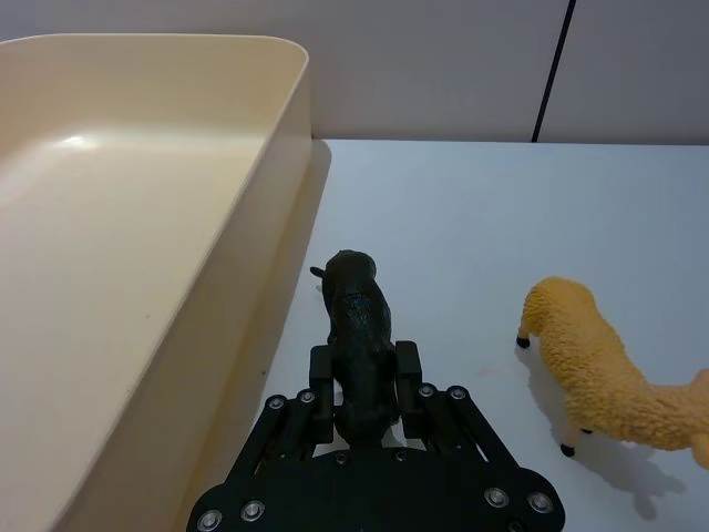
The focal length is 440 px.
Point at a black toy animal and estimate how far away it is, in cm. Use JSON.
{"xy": [355, 300], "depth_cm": 17.4}
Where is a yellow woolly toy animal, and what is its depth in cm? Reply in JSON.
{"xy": [598, 376], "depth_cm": 14.6}
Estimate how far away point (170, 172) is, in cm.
32.4
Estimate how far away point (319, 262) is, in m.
0.259
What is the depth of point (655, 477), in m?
0.170
